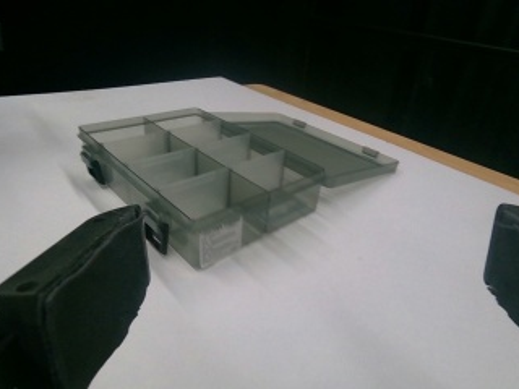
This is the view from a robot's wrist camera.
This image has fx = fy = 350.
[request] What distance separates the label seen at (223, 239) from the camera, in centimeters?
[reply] 23.7 cm
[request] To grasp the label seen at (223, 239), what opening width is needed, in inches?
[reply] 1.3 in
